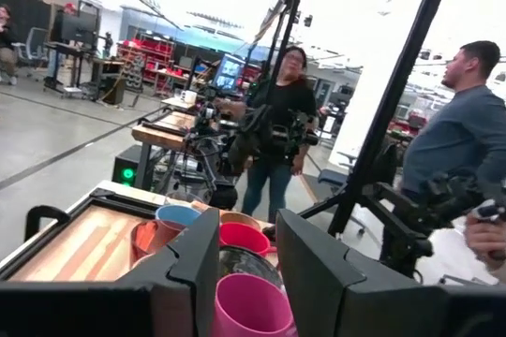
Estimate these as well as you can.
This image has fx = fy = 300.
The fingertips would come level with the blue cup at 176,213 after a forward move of 13 inches.
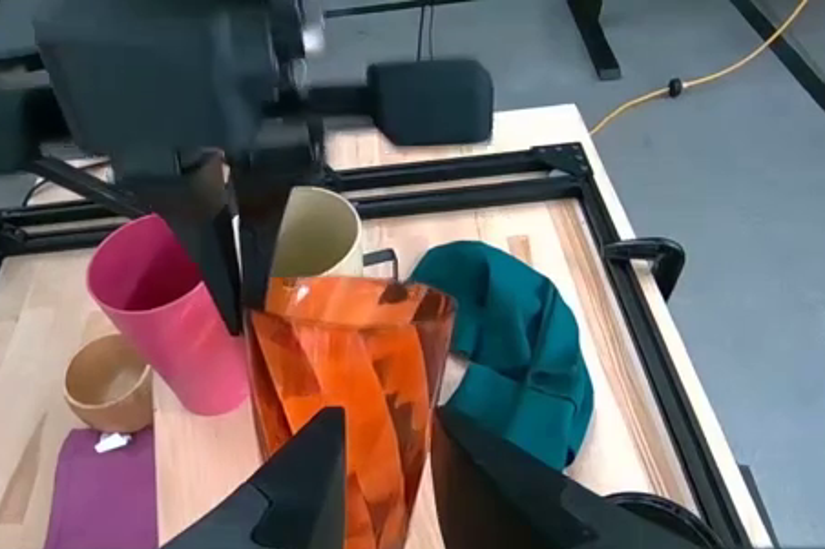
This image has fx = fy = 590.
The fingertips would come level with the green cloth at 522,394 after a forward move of 14 inches.
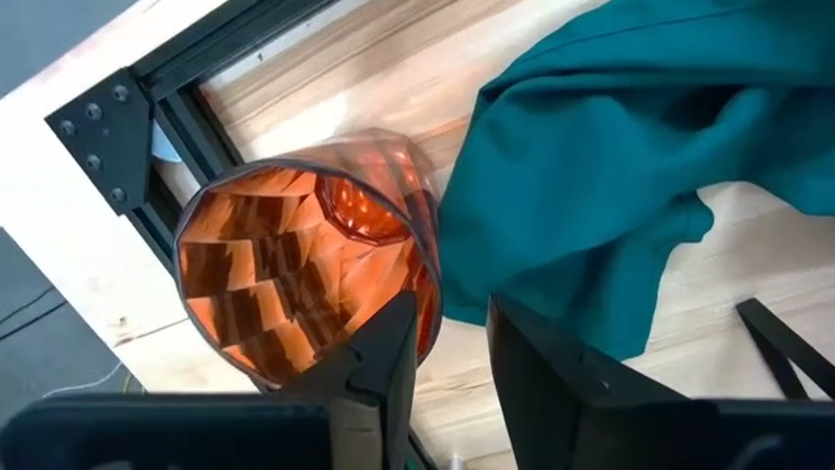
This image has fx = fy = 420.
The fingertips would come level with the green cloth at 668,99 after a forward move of 3 inches.
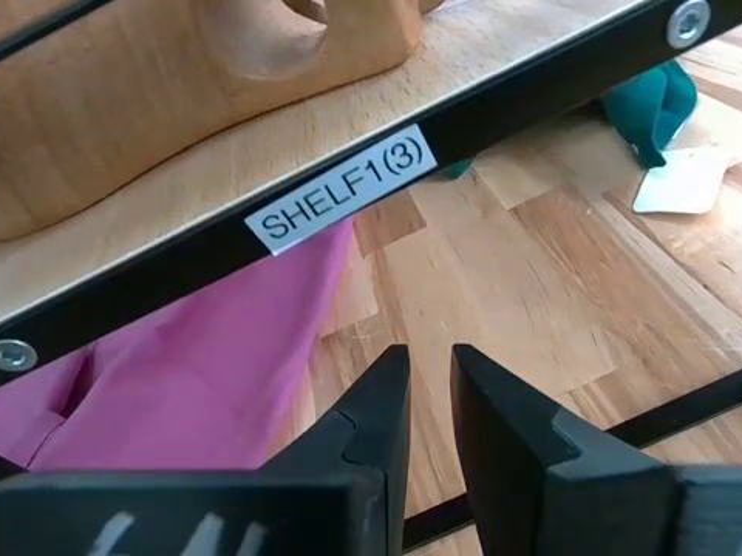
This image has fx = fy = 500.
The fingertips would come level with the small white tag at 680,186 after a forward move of 6 inches.
